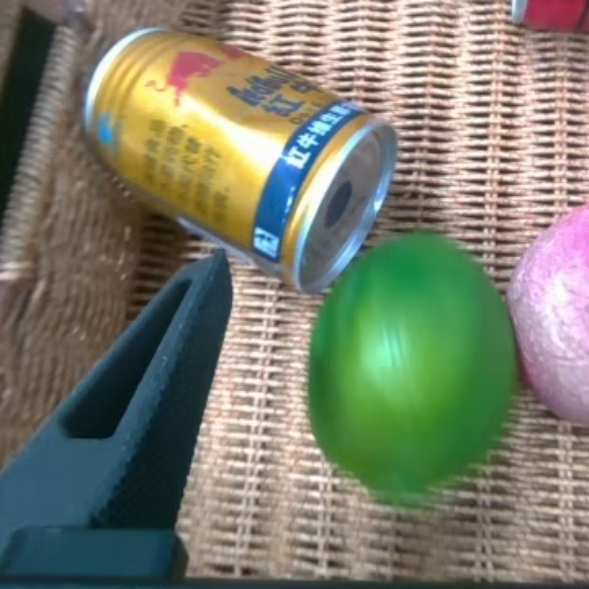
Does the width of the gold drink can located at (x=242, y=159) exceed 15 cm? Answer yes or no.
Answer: No
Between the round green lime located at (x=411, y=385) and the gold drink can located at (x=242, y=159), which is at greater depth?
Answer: The gold drink can
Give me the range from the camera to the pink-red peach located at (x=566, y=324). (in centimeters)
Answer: 14.4 cm
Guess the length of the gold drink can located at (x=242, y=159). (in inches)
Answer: 4.3 in
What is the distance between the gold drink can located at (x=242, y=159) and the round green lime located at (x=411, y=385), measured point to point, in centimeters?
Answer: 8.5 cm
